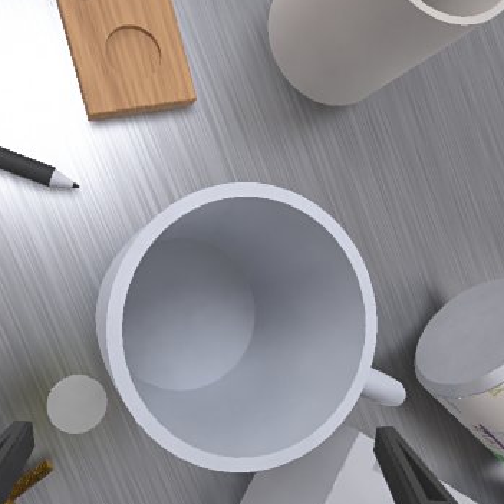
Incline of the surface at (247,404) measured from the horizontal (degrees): 87 degrees
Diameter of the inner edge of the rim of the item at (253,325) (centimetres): 7.8 centimeters
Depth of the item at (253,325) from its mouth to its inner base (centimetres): 8.8 centimeters
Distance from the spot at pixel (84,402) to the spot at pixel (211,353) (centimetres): 6.1 centimeters
